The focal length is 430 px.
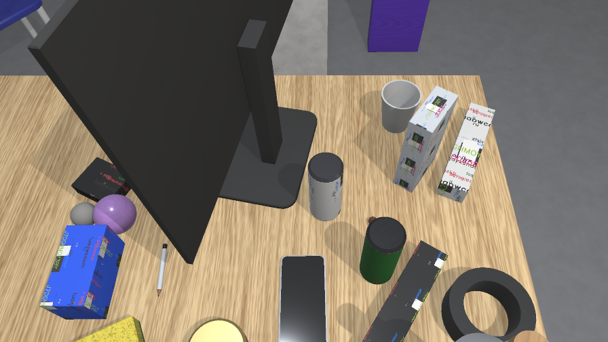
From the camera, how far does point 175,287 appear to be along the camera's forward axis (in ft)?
2.213

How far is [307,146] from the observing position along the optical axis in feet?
2.627

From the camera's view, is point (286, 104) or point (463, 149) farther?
point (286, 104)

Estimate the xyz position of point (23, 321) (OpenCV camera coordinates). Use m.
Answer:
(-0.428, 0.230, 0.654)

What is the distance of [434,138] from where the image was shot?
0.651 meters

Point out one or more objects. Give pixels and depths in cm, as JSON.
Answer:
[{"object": "box", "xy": [465, 153], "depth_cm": 74.6}]

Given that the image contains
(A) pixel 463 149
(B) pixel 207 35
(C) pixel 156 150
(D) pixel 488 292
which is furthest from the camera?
(A) pixel 463 149

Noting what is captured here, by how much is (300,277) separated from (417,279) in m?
0.176

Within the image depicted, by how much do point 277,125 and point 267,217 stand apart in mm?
161

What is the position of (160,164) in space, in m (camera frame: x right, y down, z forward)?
(-0.138, -0.006, 0.413)

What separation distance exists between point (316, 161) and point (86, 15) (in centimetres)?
39.6

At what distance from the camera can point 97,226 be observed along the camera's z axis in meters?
0.656

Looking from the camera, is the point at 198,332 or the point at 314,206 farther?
the point at 314,206

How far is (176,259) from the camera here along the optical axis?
0.700 meters

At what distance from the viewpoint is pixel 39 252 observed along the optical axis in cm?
71.6

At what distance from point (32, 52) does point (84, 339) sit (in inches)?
19.39

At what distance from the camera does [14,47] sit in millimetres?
2275

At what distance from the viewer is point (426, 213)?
728 millimetres
